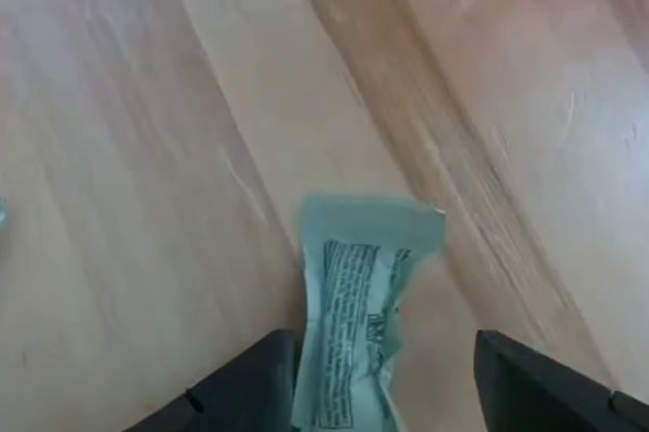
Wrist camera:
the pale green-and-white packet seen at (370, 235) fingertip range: 2.7 cm
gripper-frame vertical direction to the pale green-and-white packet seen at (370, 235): up
